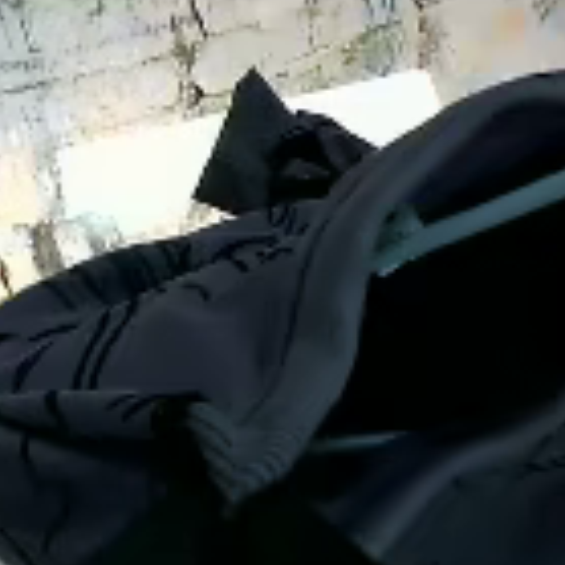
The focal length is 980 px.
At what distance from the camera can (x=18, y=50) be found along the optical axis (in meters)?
0.63

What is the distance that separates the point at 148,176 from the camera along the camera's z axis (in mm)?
623

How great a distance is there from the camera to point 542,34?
0.72 metres

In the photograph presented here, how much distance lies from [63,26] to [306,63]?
0.16 meters

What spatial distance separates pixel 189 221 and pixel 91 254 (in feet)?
0.21

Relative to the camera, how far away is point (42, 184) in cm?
60.7

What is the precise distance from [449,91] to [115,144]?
231mm

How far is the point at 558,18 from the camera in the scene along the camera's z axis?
723mm

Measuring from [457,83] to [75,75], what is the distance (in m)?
0.26

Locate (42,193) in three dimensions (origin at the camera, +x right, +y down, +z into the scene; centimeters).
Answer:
(-14.9, -5.6, 60.5)

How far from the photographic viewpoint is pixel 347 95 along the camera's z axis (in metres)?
0.67

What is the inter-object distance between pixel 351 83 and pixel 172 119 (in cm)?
12.6

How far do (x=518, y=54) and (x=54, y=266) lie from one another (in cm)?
35.7

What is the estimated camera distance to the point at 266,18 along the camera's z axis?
675 mm

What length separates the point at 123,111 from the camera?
63.4 centimetres

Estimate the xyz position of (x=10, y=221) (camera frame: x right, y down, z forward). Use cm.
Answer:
(-16.7, -3.8, 59.4)

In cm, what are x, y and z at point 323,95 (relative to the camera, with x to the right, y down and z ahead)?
(2.7, -12.5, 66.7)

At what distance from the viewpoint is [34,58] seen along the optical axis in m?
0.63
